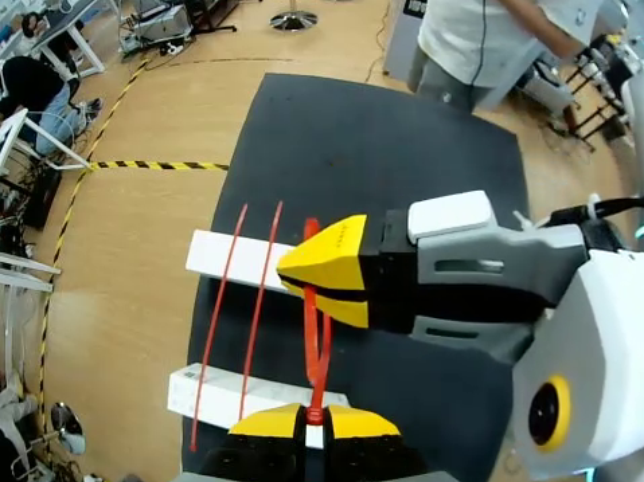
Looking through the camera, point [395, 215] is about 11cm away.
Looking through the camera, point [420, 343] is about 48cm away.
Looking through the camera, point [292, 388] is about 43cm away.
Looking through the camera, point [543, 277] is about 8cm away.
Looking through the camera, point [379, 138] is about 59cm away.
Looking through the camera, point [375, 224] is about 11cm away.
